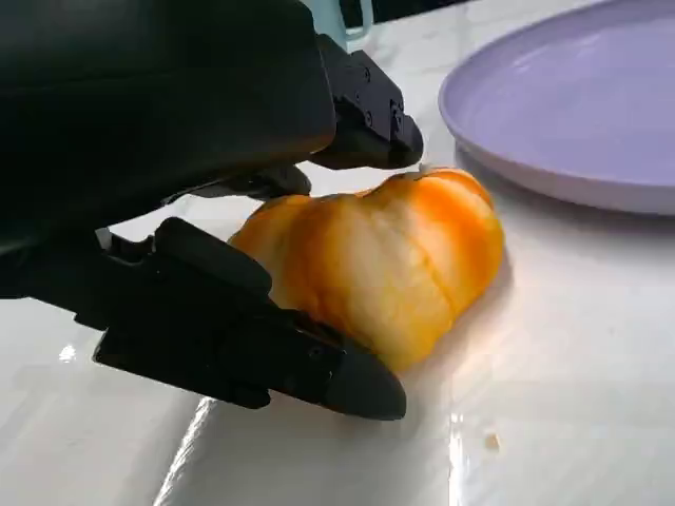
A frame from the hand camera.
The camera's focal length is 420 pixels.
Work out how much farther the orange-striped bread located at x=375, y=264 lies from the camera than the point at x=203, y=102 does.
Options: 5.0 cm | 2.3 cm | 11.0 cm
5.0 cm
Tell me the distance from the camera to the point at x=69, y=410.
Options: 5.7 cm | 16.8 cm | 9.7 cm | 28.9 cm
16.8 cm
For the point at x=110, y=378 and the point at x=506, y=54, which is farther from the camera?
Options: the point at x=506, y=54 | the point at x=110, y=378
the point at x=506, y=54
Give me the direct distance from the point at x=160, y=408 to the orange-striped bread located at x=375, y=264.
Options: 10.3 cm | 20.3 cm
10.3 cm
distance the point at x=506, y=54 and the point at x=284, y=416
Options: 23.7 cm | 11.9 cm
23.7 cm
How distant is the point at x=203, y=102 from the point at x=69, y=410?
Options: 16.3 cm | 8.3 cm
16.3 cm
